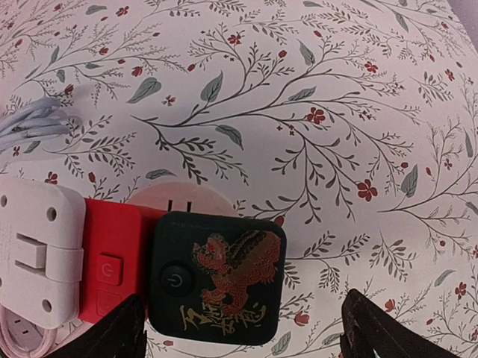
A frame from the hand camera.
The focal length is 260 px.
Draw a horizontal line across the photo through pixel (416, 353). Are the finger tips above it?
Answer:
Yes.
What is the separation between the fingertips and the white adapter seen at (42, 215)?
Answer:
About 9.2 cm.
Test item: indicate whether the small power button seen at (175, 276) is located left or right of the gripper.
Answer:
Left.
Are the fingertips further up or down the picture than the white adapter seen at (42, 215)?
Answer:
Down.
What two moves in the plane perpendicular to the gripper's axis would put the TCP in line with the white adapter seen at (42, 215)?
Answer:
8.4 cm left, 3.7 cm up.
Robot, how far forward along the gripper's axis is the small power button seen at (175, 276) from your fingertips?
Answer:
About 0.7 cm.
